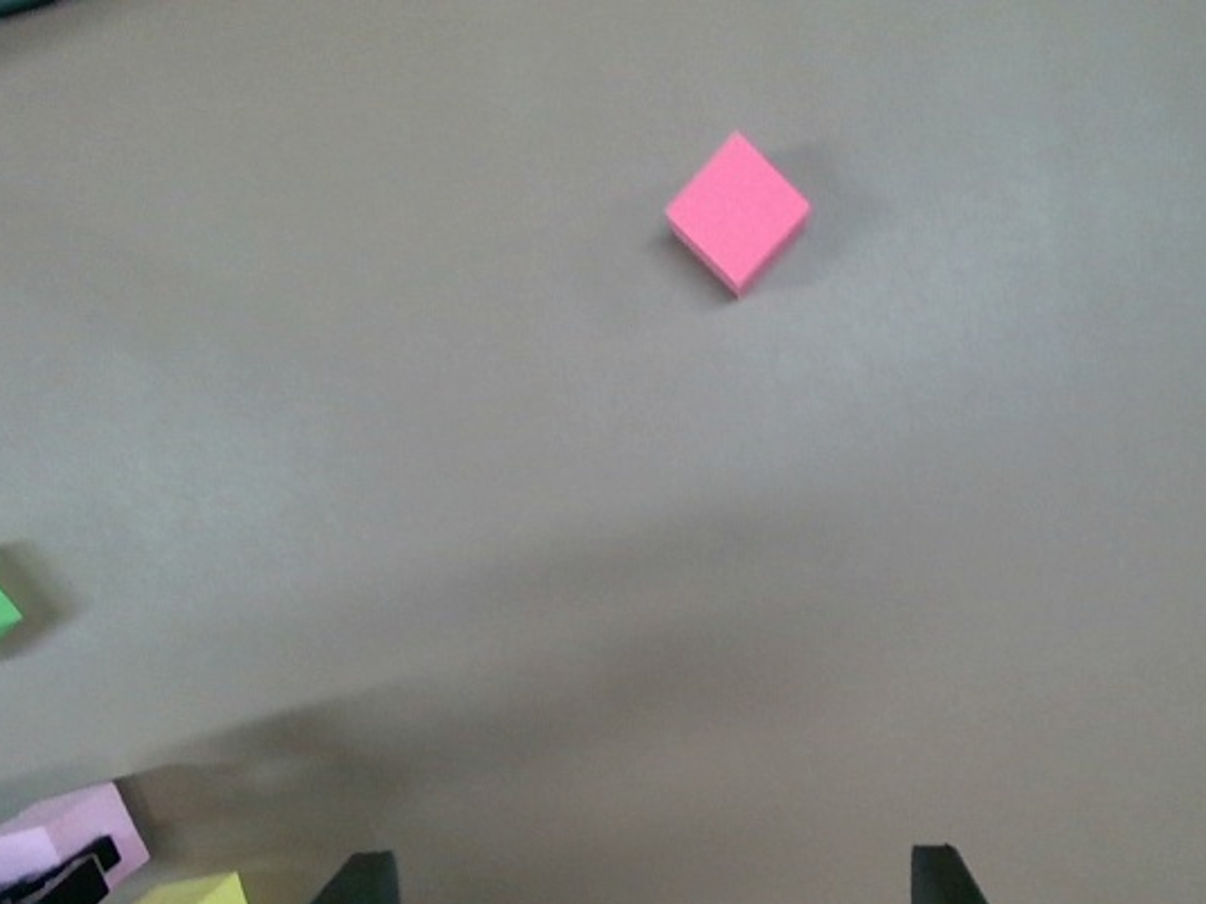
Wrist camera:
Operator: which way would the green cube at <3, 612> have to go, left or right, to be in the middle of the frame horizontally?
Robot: right
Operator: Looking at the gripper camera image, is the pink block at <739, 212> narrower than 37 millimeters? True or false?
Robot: false
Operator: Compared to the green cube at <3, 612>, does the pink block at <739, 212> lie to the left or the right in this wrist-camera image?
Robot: right
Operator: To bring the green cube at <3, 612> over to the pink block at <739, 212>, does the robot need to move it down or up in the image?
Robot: up
